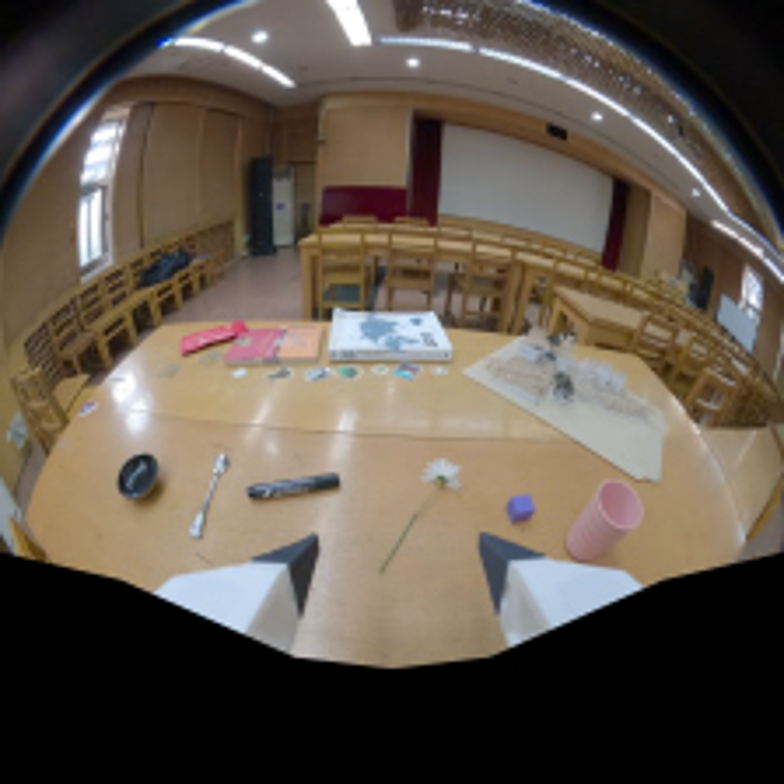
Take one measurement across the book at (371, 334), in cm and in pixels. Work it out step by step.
Real span: about 28.7 cm
Endpoints: (330, 334), (446, 334)
Span in the image = 446 - 330 = 116 px
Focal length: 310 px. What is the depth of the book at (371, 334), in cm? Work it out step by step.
Depth = focal length * real span / span in the image = 310 * 28.7 / 116 = 76.7 cm
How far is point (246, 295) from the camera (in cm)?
315.0
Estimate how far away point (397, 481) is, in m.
0.437
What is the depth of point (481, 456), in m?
0.483
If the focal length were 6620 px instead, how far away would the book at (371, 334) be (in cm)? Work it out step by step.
Depth = focal length * real span / span in the image = 6620 * 28.7 / 116 = 1637.9 cm
